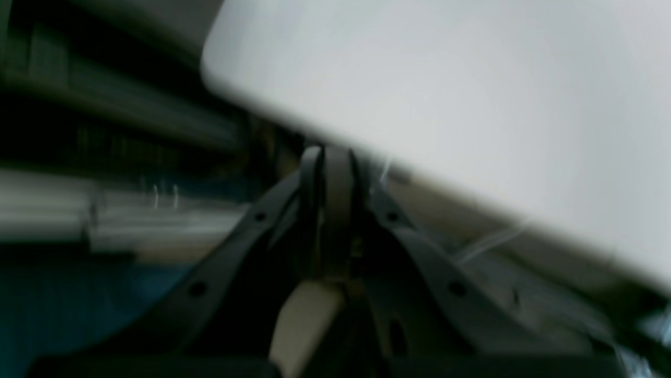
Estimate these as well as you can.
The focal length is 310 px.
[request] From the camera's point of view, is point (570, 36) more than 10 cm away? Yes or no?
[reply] yes
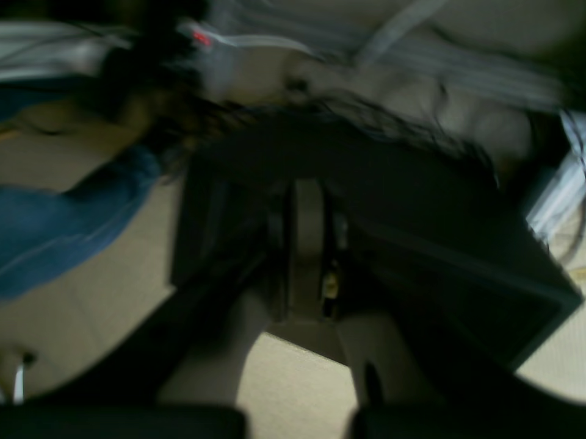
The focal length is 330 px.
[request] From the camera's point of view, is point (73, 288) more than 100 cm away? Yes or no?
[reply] no
